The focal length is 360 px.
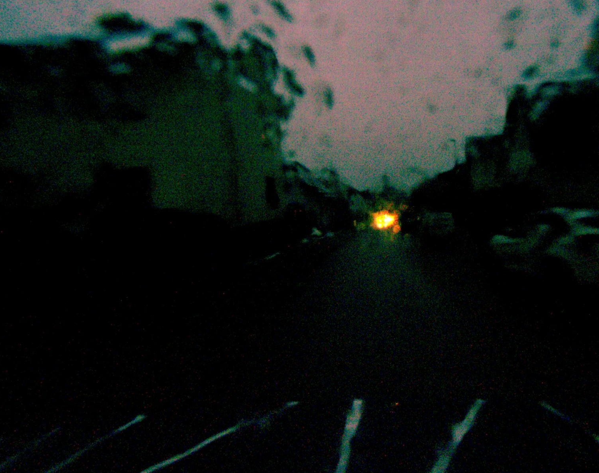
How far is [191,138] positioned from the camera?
1126cm

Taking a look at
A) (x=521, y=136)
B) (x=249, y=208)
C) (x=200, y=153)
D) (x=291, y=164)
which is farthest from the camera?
(x=291, y=164)

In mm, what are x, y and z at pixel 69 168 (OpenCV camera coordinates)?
(-6740, -2046, 11980)

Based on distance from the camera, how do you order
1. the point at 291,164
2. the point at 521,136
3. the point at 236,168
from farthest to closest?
the point at 291,164 > the point at 521,136 > the point at 236,168

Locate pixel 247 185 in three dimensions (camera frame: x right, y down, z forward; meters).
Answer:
(-2.04, -2.11, 15.36)

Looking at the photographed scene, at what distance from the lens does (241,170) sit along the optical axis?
14.8m

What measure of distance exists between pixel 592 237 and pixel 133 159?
1151 cm

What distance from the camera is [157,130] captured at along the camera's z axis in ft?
36.4

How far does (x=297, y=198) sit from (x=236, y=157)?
83.7 ft

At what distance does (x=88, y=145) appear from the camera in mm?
11722

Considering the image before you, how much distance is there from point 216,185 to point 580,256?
35.5 feet

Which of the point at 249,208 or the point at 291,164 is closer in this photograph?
the point at 249,208

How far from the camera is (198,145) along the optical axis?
1168 centimetres

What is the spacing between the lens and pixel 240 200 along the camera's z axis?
48.2 feet

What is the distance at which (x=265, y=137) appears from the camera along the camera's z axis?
59.7 ft

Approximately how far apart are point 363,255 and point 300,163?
38507 mm

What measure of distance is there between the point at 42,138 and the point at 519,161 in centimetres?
2093

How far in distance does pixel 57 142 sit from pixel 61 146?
0.17m

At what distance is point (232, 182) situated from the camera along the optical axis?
45.8ft

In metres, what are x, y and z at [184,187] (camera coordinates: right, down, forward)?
(-3.26, -1.42, 11.16)

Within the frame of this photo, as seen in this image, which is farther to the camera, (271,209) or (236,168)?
(271,209)

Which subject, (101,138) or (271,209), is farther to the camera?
(271,209)

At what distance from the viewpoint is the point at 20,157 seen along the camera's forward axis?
1228 centimetres
